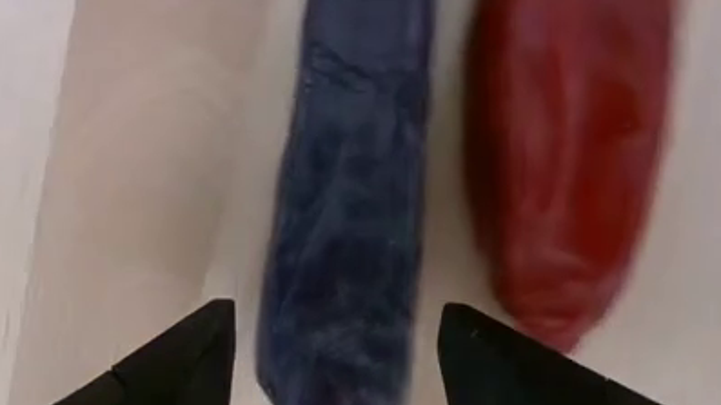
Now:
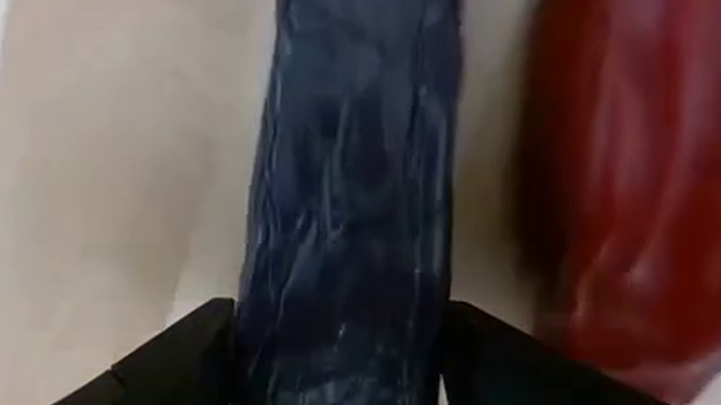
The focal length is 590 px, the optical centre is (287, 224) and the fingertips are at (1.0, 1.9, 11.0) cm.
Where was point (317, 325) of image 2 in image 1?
[323, 283]
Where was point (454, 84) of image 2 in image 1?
[424, 110]
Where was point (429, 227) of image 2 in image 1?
[405, 212]
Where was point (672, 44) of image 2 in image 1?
[554, 56]
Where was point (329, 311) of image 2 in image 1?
[332, 273]
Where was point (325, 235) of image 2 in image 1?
[332, 217]
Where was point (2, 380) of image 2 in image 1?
[62, 358]
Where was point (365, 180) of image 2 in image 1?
[362, 177]
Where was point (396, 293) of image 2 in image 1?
[380, 258]
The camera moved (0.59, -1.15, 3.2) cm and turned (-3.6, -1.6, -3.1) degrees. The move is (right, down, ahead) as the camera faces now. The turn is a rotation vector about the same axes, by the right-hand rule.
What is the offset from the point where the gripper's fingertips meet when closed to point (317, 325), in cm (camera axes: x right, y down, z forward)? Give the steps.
Match in image 1: (323, 283)
Lens distortion: small
With the camera's turn undone = (323, 283) rotated by (3.6, 1.6, 3.1) degrees = (337, 248)
Disparity in y = 248 - 325 = -77 px
Pixels from centre = 248 - 224 = 24 px
Depth = (focal length * move down - pixels from centre * move ahead) / disparity = (590 * (-1.15) - 24 * 3.2) / (-77) = (-678.5 - 76.8) / (-77) = -755.3 / (-77) = 9.8 cm
Right of the camera = (x - centre x) * depth / focal length = (317 - 287) * 9.8 / 590 = 0.5 cm
Down from the camera = (y - centre y) * depth / focal length = (325 - 224) * 9.8 / 590 = 1.7 cm
Offset = (right, down, depth) - fingertips = (0.5, 1.7, 9.8) - (1.0, 1.9, 11.0) = (-0.5, -0.2, -1.2) cm
Between the fingers? yes
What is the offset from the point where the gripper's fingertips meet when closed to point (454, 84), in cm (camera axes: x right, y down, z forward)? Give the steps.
Match in image 1: (424, 110)
Lens distortion: too large to triangulate
Depth by eye ~ 9.2 cm
Right of the camera = (x - centre x) * depth / focal length = (454 - 287) * 9.2 / 590 = 2.6 cm
Down from the camera = (y - centre y) * depth / focal length = (84 - 224) * 9.2 / 590 = -2.2 cm
Offset = (right, down, depth) - fingertips = (2.6, -2.2, 9.2) - (1.0, 1.9, 11.0) = (1.6, -4.1, -1.8) cm
Between the fingers? no
